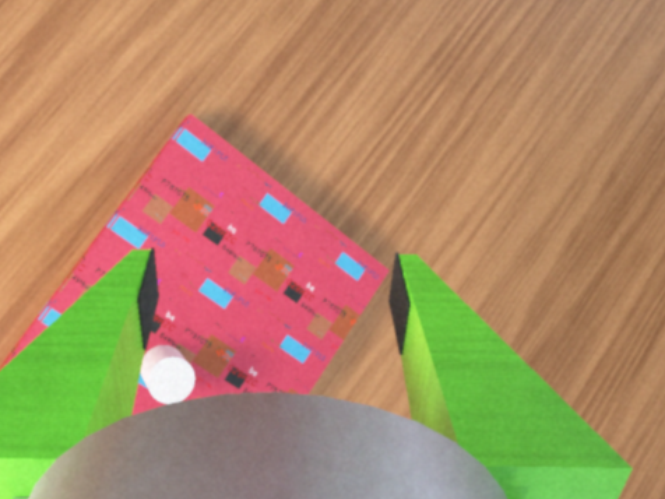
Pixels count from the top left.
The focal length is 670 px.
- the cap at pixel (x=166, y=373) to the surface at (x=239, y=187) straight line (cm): 10.9
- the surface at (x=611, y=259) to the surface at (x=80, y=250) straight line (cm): 36.9
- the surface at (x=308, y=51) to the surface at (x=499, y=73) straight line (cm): 13.7
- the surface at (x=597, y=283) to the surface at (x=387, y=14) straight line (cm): 24.5
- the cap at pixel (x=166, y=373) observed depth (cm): 33.8
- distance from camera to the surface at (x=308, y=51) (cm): 40.1
